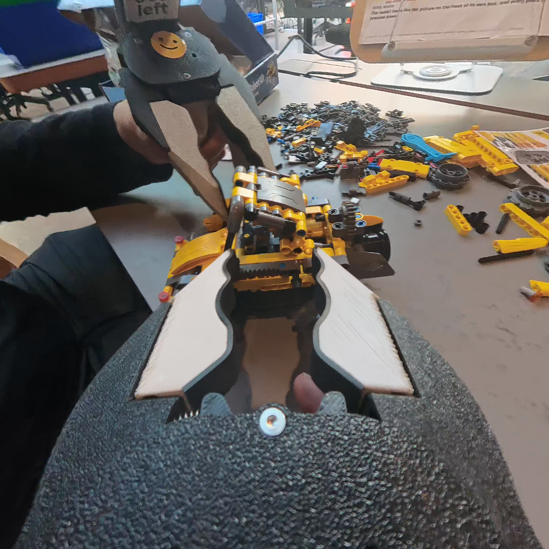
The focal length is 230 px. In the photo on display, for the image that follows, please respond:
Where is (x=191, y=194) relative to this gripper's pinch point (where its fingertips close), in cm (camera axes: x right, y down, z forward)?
(-11.4, -9.7, 16.6)

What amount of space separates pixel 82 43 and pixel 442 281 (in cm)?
107.4

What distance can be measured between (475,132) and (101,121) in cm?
45.2

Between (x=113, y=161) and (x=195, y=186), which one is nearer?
(x=195, y=186)

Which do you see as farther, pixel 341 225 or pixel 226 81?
pixel 226 81

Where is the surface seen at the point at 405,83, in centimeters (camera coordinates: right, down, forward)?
(27.3, -39.8, 47.9)

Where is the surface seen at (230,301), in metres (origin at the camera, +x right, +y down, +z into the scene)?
(-0.020, 0.012, 0.104)

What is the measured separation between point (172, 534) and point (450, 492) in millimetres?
49

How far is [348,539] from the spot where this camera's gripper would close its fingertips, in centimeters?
12.9

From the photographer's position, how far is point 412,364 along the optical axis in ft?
0.226

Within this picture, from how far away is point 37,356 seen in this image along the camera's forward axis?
0.236 meters

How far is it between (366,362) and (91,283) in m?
0.445

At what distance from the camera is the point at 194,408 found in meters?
0.065

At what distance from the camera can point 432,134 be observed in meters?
0.354

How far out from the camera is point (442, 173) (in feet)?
0.873

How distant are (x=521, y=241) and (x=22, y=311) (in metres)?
0.506

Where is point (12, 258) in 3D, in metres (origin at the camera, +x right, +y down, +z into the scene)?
(-0.942, -0.058, 0.829)

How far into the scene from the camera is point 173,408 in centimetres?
5.8

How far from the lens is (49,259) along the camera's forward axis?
396 mm

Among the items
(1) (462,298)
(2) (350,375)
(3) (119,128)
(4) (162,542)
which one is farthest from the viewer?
(3) (119,128)

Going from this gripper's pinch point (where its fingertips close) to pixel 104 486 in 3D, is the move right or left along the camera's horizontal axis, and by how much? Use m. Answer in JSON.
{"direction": "left", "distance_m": 0.031}

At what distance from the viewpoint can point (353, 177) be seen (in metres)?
0.298

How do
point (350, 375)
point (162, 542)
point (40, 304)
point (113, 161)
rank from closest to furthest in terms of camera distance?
point (162, 542)
point (350, 375)
point (113, 161)
point (40, 304)

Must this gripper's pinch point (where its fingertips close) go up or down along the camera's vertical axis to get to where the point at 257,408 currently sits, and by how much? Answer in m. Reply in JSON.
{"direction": "down", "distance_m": 0.105}

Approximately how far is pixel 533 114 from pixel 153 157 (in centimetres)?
56.1

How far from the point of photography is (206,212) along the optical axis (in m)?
0.292

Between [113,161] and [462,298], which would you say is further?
[113,161]
